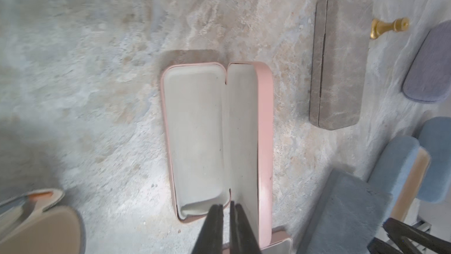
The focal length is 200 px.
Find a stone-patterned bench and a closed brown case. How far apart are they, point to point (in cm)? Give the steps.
Stone-patterned bench: pixel (76, 51), depth ≈ 16.1 cm
Closed brown case: pixel (340, 61), depth ≈ 24.2 cm
Offset in the image plane ≈ 26.5 cm
Depth offset = 24.2 − 16.1 = 8.1 cm
Distance = √(offset in the image plane² + depth offset²) = √(26.5² + 8.1²) = 27.7 cm
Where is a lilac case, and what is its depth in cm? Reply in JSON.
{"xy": [441, 59], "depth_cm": 33.2}
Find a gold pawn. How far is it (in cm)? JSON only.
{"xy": [389, 28], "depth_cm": 28.5}
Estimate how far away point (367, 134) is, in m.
0.352
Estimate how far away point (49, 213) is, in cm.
15.7
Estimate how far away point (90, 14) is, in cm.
16.1
